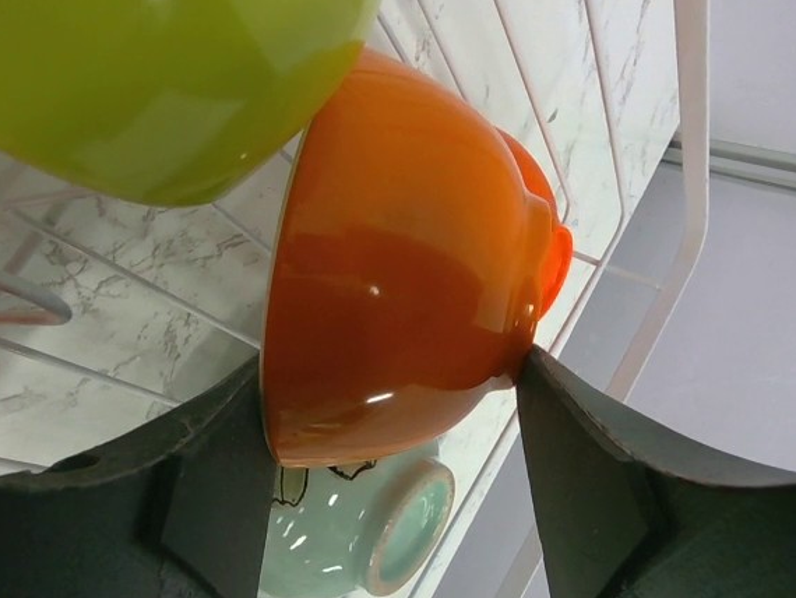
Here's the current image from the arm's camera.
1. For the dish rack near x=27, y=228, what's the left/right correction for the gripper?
left: 10cm
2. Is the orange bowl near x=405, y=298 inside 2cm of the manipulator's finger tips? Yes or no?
no
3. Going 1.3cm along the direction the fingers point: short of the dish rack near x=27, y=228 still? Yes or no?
yes
